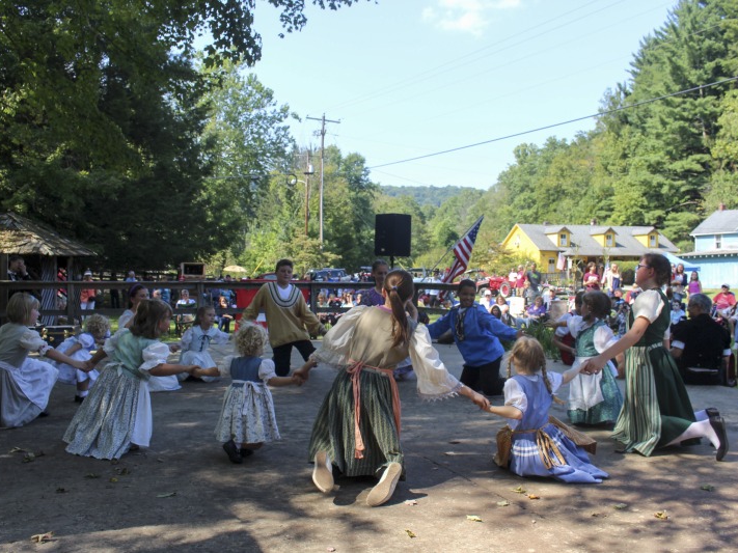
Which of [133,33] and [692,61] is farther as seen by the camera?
[692,61]

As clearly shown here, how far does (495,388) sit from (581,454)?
10.4 ft

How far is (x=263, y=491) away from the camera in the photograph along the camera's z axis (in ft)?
17.1

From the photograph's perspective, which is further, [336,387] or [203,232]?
[203,232]

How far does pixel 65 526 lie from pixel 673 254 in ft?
204

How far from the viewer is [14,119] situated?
21303 mm

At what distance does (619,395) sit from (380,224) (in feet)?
29.3

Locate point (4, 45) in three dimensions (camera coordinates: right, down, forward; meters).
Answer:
(-6.61, -4.20, 13.27)

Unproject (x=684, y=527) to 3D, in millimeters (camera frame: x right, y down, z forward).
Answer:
(1952, 1554, 4509)

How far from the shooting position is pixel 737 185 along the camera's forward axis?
210ft

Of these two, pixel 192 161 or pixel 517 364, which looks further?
pixel 192 161

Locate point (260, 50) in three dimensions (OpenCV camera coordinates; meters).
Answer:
(-2.05, -4.25, 13.71)

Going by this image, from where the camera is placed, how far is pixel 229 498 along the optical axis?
5.02 metres

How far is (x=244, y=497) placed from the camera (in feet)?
16.6

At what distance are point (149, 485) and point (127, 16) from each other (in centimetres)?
955

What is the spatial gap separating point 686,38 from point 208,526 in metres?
71.4

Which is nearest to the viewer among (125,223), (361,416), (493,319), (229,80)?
(361,416)

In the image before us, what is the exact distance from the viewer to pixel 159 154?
2894cm

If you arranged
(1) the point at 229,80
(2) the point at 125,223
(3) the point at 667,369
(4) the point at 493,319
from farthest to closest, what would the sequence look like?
(1) the point at 229,80 → (2) the point at 125,223 → (4) the point at 493,319 → (3) the point at 667,369

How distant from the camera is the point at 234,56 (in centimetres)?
1380

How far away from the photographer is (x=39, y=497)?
5016mm

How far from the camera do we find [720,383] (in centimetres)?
1008

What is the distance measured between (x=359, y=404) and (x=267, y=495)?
2.96ft
